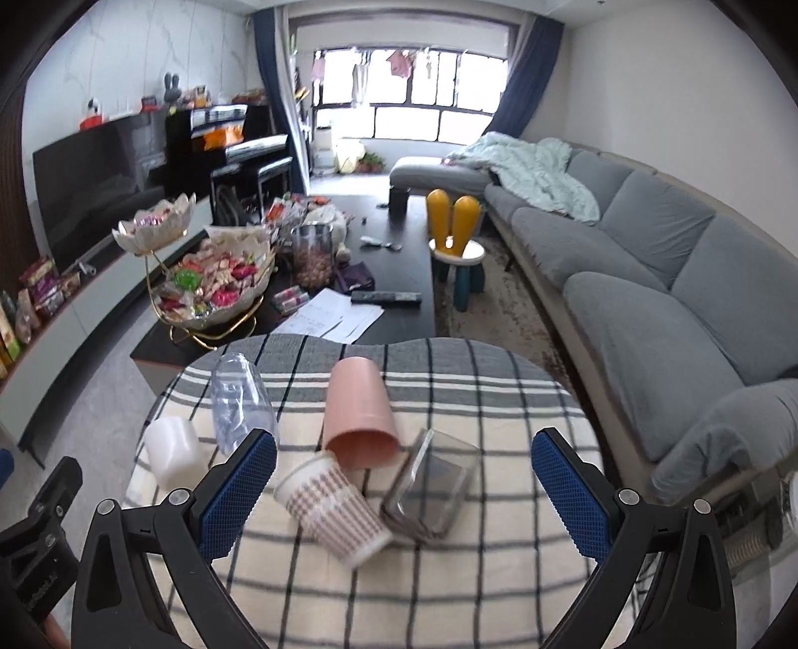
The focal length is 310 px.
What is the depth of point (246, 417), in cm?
27.5
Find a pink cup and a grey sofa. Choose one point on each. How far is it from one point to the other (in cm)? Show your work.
Pink cup: pixel (359, 412), depth ≈ 27.1 cm
Grey sofa: pixel (649, 280), depth ≈ 98.8 cm
Difference in the image plane ≈ 114.2 cm
Depth difference = 98.8 - 27.1 = 71.7 cm
Total distance = √(difference in the image plane² + depth difference²) = √(114.2² + 71.7²) = 134.8 cm
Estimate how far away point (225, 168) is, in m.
1.690
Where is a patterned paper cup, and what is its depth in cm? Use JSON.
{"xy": [334, 504], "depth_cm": 21.6}
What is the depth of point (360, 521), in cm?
21.4
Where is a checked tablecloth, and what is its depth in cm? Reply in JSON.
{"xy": [449, 589], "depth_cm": 21.0}
